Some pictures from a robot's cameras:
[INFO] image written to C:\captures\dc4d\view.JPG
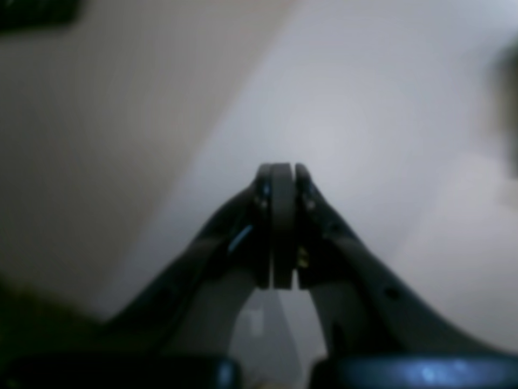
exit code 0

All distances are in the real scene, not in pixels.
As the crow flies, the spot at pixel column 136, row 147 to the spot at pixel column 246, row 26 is 14.2 cm.
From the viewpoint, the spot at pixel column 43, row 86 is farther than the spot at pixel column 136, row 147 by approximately 8.2 cm.
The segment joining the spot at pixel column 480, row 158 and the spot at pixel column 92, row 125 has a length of 32.8 cm.
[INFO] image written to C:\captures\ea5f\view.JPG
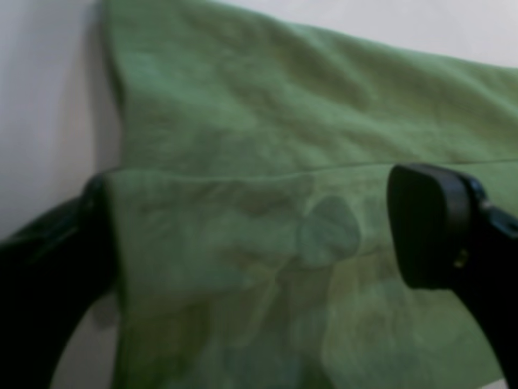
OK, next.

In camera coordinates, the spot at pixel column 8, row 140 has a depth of 10.7 cm.
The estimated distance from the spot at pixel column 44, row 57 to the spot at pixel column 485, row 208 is 14.8 cm.
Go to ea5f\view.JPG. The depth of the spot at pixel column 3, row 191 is 10.6 cm.
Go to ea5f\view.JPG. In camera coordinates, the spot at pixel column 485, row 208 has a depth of 6.2 cm.
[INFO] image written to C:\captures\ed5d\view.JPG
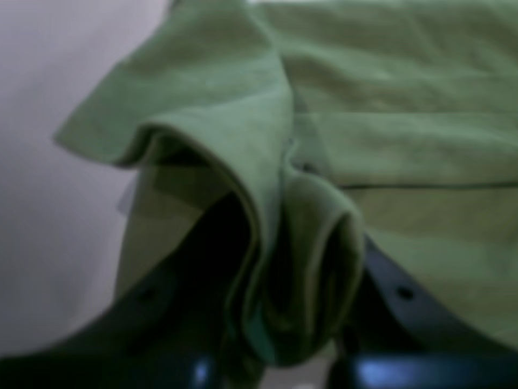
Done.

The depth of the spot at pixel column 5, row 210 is 19.2 cm.
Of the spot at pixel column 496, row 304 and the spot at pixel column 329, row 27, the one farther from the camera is the spot at pixel column 329, row 27.
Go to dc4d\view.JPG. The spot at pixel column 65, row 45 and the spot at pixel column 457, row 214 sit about 43.0 cm from each other.
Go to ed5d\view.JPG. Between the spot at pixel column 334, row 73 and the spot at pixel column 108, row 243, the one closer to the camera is the spot at pixel column 334, row 73.
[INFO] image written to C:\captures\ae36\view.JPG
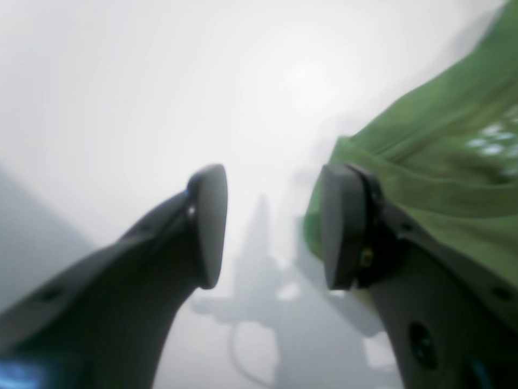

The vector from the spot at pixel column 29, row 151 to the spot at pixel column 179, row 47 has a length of 14.3 cm.
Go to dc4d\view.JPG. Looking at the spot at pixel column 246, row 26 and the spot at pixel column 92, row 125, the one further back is the spot at pixel column 92, row 125.
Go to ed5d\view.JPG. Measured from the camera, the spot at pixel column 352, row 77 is 14.4 cm away.
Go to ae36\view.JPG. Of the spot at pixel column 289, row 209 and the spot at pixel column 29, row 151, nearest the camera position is the spot at pixel column 289, row 209.
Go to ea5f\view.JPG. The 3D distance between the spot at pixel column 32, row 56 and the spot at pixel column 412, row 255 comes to 14.4 cm.
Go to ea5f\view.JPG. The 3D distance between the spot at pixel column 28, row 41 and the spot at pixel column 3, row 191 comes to 5.4 cm.
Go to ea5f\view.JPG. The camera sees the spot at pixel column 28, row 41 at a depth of 11.1 cm.
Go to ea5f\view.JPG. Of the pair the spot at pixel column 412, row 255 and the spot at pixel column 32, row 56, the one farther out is the spot at pixel column 32, row 56.
